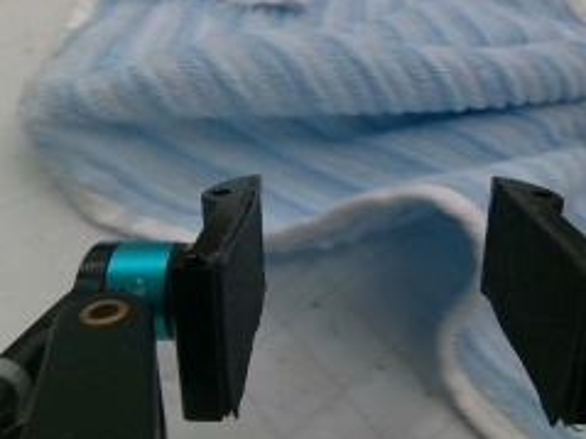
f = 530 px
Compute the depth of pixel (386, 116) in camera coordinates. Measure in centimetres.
18.5 centimetres

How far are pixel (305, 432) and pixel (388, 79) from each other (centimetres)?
10.6 centimetres

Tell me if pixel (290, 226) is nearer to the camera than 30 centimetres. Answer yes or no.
yes

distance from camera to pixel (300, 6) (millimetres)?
242 millimetres

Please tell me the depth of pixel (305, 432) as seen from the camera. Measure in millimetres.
134 millimetres

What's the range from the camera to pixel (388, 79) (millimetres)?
167 millimetres

